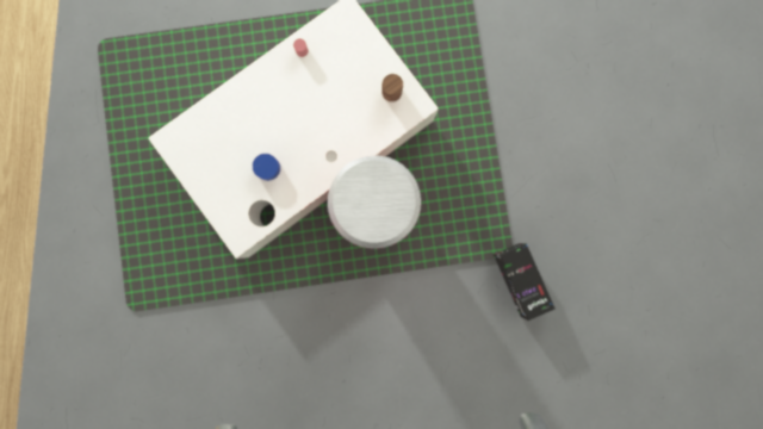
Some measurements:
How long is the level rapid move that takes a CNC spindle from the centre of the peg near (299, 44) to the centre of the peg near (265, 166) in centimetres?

Approximately 10.8 cm

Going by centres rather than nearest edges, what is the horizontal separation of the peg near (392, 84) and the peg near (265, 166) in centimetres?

Approximately 12.7 cm

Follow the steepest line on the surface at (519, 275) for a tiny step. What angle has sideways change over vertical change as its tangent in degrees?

Approximately 90 deg

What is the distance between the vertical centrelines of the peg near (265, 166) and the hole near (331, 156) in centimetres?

Approximately 5.6 cm

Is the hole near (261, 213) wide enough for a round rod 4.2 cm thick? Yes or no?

No

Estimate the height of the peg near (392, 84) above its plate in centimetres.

Approximately 2.0 cm

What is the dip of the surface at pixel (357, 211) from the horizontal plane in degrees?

Approximately 0 deg

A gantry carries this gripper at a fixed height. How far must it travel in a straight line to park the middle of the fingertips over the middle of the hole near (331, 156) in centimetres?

Approximately 13.6 cm

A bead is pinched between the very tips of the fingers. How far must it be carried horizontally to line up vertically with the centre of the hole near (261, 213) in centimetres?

Approximately 12.8 cm

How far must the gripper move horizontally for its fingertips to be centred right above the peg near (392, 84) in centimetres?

Approximately 18.8 cm

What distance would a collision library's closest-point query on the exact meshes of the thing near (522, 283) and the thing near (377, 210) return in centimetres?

Approximately 8.5 cm

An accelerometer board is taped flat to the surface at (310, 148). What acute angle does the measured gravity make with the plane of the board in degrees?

Approximately 90 deg

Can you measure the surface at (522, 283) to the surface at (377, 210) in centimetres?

Approximately 17.2 cm

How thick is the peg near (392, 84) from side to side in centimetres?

Approximately 1.8 cm

